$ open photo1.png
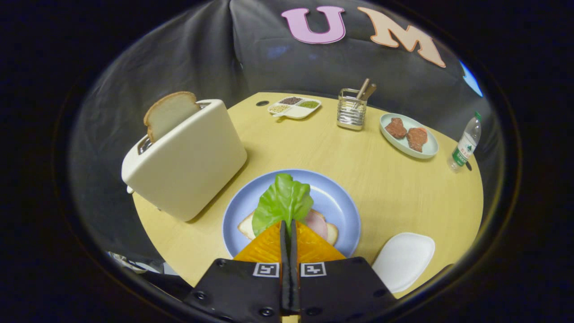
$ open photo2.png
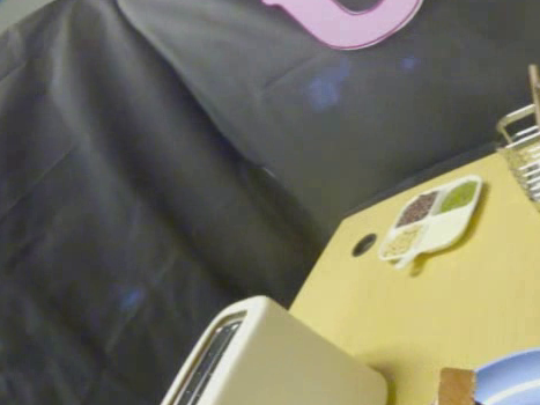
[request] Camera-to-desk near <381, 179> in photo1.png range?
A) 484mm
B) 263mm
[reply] B) 263mm
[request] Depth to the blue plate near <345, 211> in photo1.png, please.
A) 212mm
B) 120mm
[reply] A) 212mm
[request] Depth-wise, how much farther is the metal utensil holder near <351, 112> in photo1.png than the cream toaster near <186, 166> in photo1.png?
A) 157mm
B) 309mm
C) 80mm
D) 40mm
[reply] A) 157mm
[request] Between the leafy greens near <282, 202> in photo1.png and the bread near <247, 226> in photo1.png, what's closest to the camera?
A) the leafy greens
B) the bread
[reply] A) the leafy greens
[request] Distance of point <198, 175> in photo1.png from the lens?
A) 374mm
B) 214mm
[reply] B) 214mm
